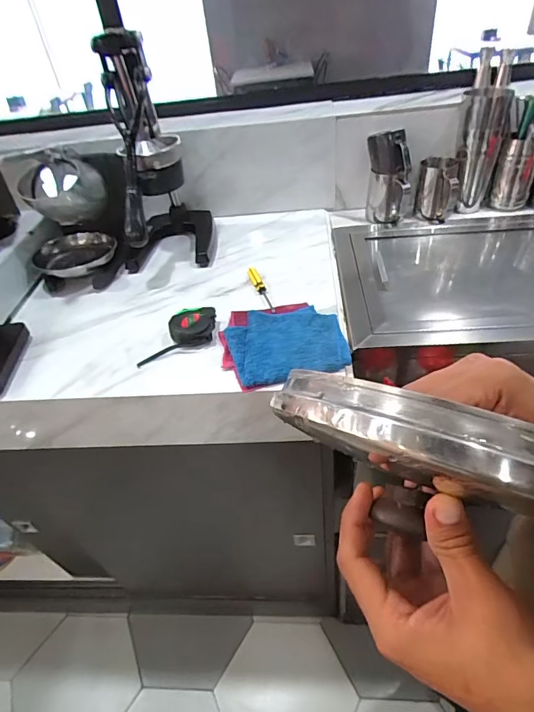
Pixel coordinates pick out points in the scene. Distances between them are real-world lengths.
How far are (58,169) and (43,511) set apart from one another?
73.6 cm

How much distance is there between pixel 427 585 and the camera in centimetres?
27.1

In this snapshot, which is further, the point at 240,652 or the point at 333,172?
the point at 240,652

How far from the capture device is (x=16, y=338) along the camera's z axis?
0.710 metres

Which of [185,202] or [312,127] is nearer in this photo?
[312,127]

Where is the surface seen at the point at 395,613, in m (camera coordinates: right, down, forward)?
(0.069, 0.139, 0.230)

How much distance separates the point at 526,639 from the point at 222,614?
4.059 feet

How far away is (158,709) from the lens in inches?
42.74

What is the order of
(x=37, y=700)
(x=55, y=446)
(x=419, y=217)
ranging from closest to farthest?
(x=55, y=446) < (x=419, y=217) < (x=37, y=700)

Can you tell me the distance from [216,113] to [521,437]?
3.263 feet

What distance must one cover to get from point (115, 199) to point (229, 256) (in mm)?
264

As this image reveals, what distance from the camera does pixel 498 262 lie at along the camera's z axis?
95.0 centimetres

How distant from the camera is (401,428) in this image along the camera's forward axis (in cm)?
18.3

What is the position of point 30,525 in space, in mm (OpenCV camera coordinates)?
(-559, 401, 1008)

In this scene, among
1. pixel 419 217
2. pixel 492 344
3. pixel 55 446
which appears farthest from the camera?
pixel 419 217

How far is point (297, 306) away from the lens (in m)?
0.715

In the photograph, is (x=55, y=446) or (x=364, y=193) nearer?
(x=55, y=446)

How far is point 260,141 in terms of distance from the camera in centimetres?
90.1

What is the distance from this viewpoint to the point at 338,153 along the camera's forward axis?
0.906 m

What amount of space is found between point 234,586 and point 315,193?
1050 millimetres

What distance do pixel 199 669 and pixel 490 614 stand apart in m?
1.225

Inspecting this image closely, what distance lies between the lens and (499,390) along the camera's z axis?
0.253m

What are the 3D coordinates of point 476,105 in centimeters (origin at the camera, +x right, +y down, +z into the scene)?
(38.6, -46.1, 78.5)
